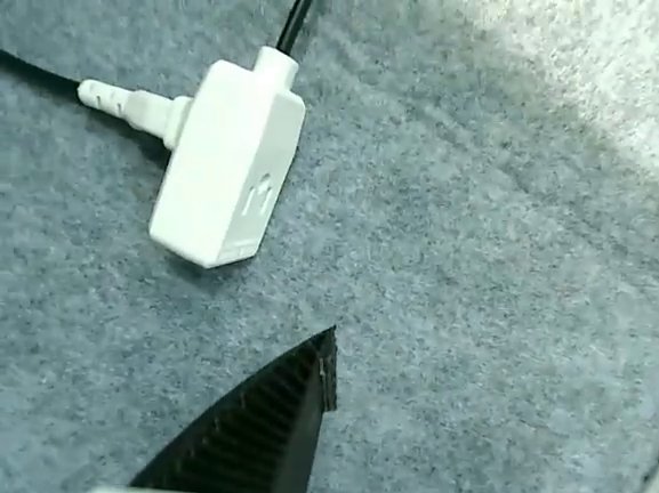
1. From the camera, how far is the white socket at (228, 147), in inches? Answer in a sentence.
The z-distance from the camera to the white socket at (228, 147) is 4.8 inches.
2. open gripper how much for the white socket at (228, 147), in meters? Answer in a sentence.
The estimated width of the white socket at (228, 147) is 0.030 meters.
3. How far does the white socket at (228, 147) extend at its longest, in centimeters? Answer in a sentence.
In the real world, the longest dimension of the white socket at (228, 147) is about 5.6 centimeters.
